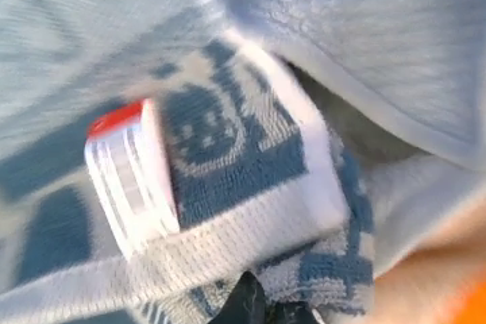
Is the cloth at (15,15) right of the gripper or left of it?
left
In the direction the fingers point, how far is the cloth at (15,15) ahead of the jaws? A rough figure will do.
6 centimetres
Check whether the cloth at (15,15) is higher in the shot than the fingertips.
yes
